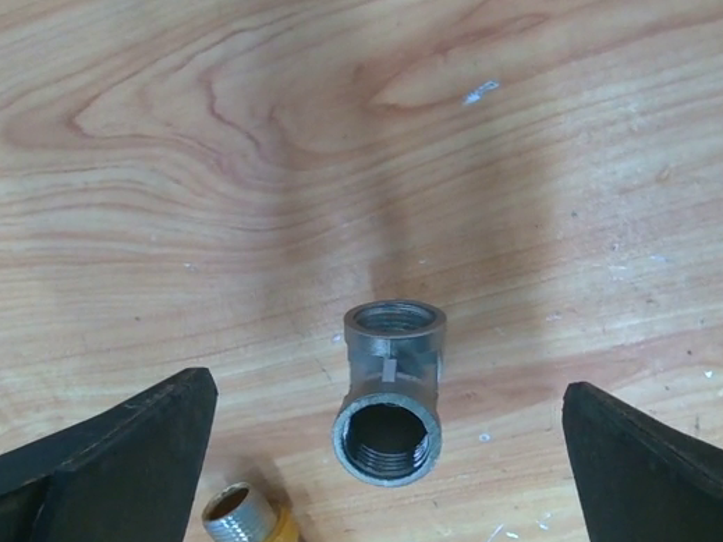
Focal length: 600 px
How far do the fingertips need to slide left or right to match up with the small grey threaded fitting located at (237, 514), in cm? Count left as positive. 4.6
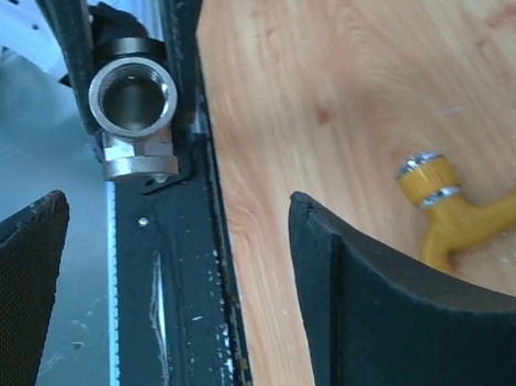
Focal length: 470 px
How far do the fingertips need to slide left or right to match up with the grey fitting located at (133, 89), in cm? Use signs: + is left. 1.5
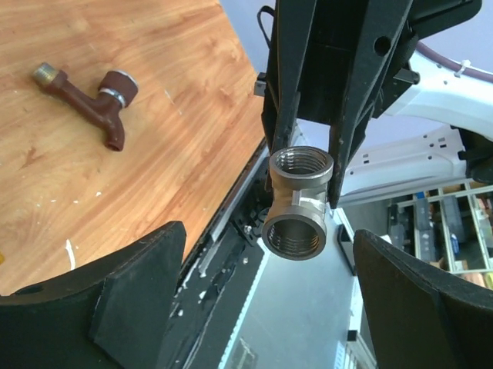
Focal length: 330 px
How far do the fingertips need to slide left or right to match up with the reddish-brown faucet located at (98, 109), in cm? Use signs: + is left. 18.5
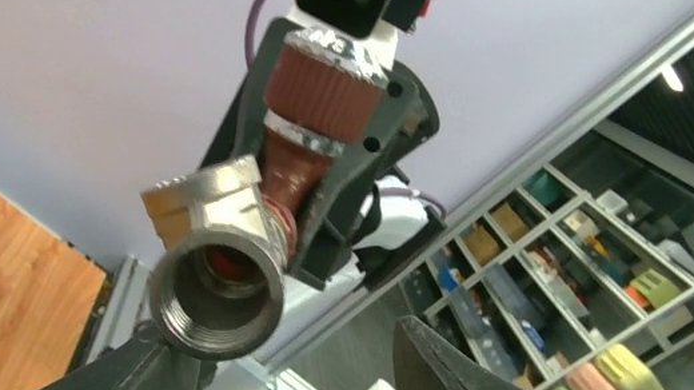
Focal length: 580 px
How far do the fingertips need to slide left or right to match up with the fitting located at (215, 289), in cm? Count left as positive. 1.6
